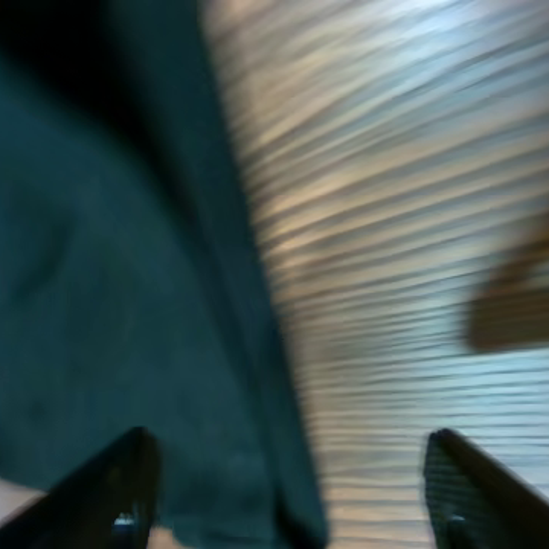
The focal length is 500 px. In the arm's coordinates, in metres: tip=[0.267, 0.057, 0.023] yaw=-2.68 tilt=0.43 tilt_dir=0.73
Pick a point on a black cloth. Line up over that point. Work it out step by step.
Black cloth: at (41, 317)
Where the gripper would land: (346, 349)
Offset right in the image ~ -0.111 m
Offset up in the image ~ -0.024 m (as if seen from straight overhead; perspective puts the point's pixel above the landing spot)
Image right, in the arm's axes = (cos(yaw), sin(yaw)) = (cos(-2.68), sin(-2.68)) = (-0.895, -0.445)
Image up, in the arm's axes = (-sin(yaw), cos(yaw)) = (0.445, -0.895)
Move = offset right * image right + offset up * image up = -0.111 * (-0.895, -0.445) + (-0.024) * (0.445, -0.895) = (0.089, 0.071) m
New position = tip + move = (0.267, 0.057) + (0.089, 0.071) = (0.356, 0.128) m
Distance to move = sqrt(0.089**2 + 0.071**2) = 0.114 m
Lined up before the move (within 0.02 m)? 0.114 >= 0.02, so no
